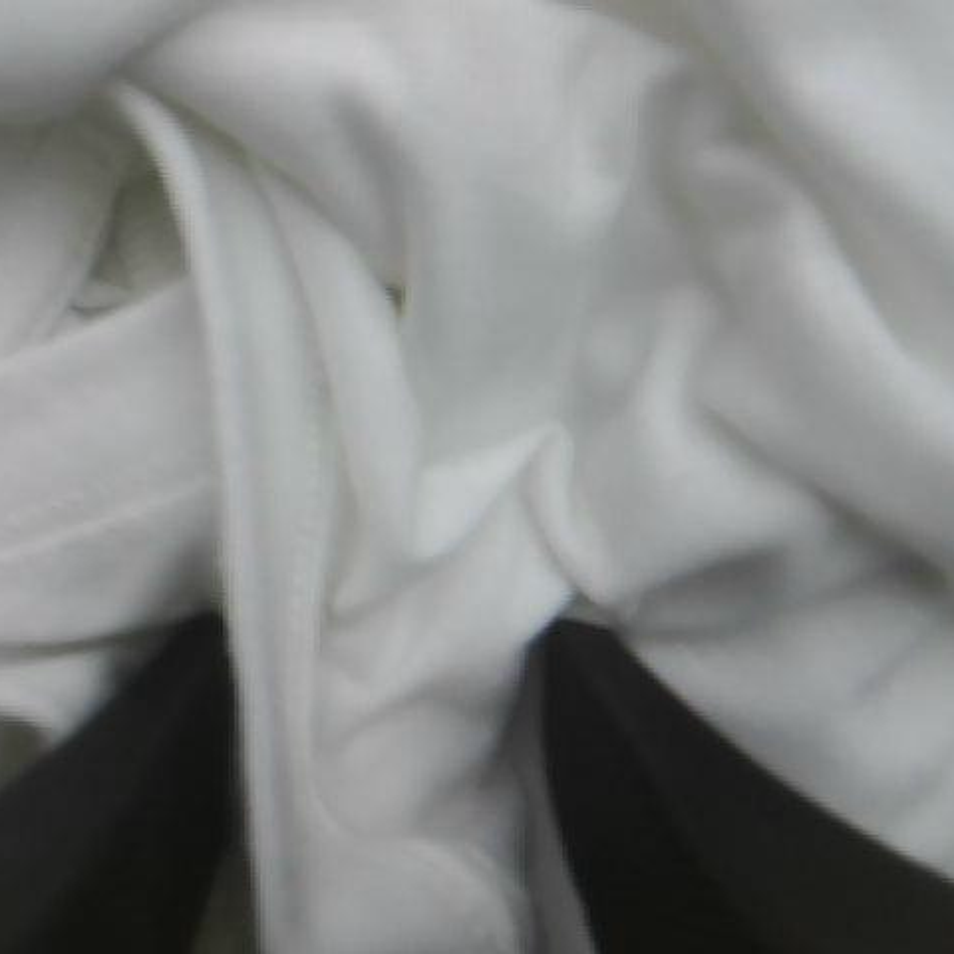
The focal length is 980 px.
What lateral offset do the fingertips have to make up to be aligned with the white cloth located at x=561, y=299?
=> right: 0.018 m
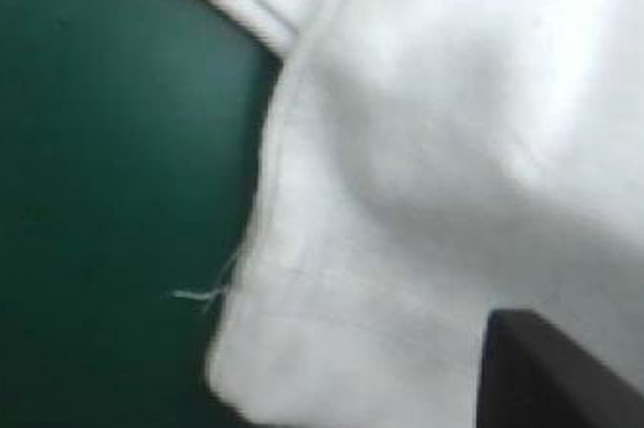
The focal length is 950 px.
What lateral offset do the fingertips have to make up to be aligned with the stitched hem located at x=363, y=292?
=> right: 0.020 m
